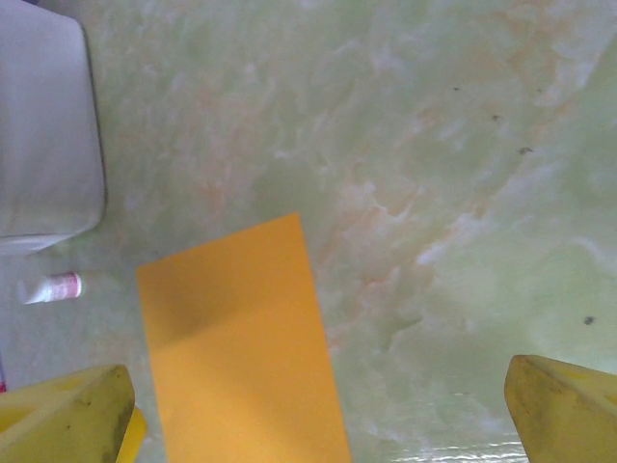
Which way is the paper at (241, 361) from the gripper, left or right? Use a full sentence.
To bring the tool in line with the paper, nudge it left.
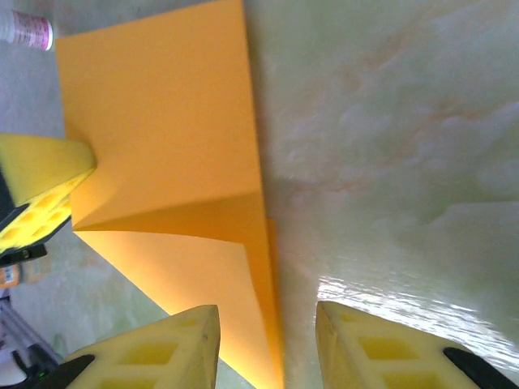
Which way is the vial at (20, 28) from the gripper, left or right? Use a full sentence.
To bring the tool in line with the vial at (20, 28), nudge it left.
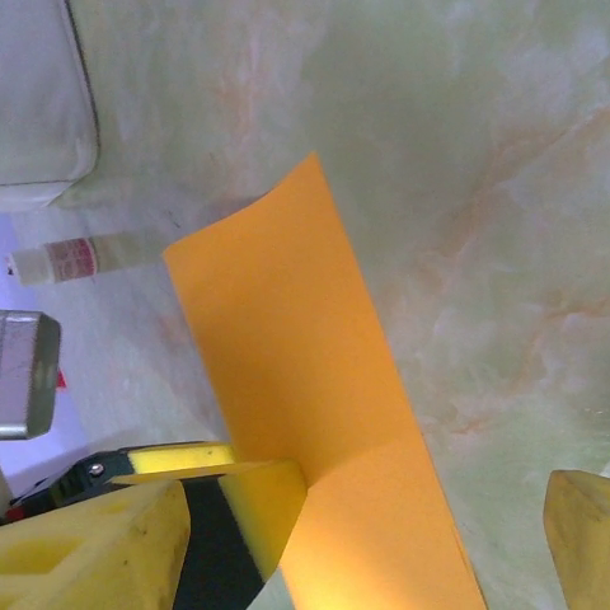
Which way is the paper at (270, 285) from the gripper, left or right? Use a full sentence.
To bring the tool in line with the paper, nudge it left.
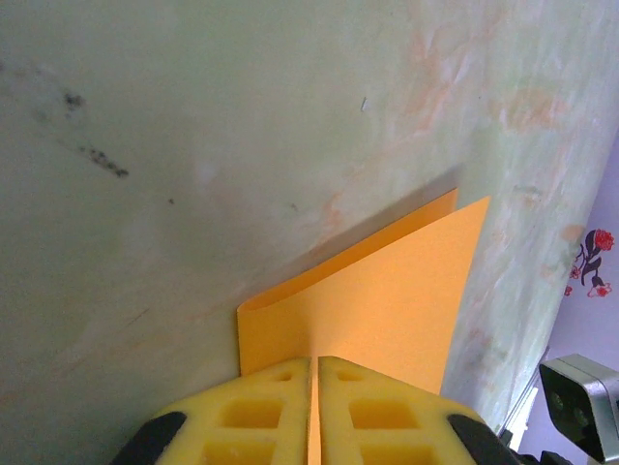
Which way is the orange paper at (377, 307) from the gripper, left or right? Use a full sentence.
To bring the tool in line with the orange paper, nudge it right.
